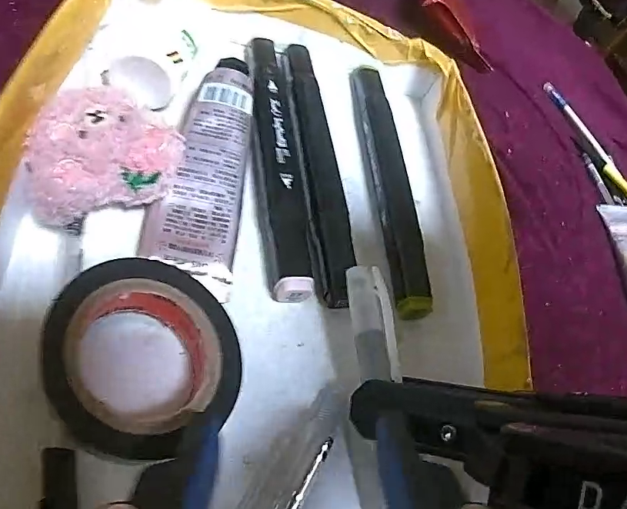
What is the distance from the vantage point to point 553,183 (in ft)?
1.086

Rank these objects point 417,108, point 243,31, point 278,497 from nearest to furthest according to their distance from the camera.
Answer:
point 278,497, point 243,31, point 417,108

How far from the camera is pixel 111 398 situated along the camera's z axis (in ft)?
0.409

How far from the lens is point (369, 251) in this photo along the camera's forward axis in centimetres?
19.5

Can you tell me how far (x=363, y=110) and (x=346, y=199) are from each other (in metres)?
0.064

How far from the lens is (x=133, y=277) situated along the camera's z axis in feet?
0.440

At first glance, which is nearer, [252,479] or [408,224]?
[252,479]

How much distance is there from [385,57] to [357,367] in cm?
16.9

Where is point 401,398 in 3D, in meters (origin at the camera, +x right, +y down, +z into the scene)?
(0.025, 0.040, 0.128)

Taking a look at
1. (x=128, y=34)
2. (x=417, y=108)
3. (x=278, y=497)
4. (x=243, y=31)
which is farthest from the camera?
(x=417, y=108)

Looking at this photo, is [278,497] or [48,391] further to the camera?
[278,497]

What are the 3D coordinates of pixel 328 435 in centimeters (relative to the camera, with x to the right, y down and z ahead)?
(0.5, 6.0, 14.8)

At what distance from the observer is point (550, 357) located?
0.768 feet

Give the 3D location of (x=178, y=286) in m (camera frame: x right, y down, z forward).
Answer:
(-0.041, 0.009, 0.140)

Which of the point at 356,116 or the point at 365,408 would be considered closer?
the point at 365,408

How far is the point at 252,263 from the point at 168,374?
2.11 inches

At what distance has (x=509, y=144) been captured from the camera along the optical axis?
32.5cm

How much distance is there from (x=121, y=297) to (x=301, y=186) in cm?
8.4

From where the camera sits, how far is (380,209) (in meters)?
0.204

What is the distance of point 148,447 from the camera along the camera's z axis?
0.113 meters

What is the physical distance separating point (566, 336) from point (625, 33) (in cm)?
346.7

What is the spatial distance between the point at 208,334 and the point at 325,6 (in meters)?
0.173

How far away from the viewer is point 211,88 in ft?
0.612
